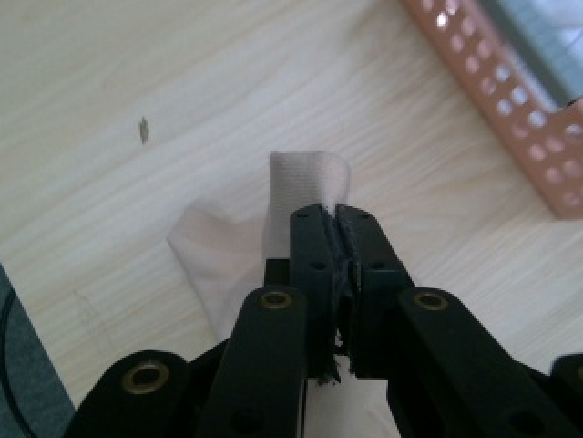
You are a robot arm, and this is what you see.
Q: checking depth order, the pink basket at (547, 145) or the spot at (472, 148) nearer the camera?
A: The pink basket at (547, 145).
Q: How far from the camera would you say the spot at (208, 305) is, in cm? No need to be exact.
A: 23 cm.
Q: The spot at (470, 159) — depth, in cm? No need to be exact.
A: 24 cm.
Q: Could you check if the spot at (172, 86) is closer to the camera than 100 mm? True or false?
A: False.
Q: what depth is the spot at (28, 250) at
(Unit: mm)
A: 234 mm.
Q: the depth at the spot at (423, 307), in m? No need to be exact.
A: 0.07 m.
